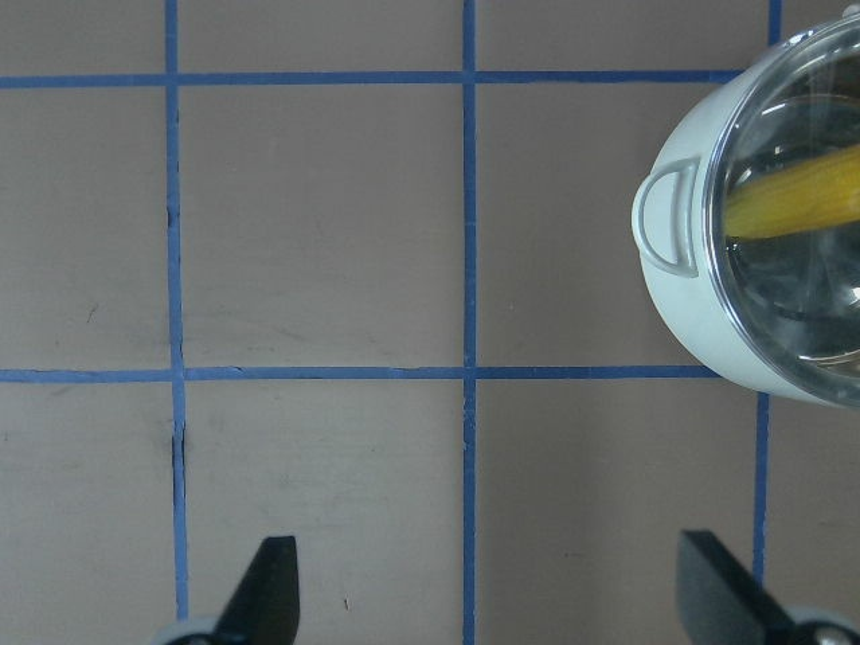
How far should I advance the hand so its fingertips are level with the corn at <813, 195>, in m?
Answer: 0.265 m
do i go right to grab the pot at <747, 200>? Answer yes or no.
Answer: yes
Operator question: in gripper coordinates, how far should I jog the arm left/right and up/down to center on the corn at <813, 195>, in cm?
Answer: 24.1 cm right; 11.6 cm up
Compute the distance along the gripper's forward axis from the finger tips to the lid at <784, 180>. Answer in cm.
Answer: 27.3 cm
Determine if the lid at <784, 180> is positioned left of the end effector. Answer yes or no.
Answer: no
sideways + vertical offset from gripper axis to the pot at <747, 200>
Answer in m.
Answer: 0.201 m right; 0.113 m up
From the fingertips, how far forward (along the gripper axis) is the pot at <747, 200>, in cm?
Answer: 27.5 cm
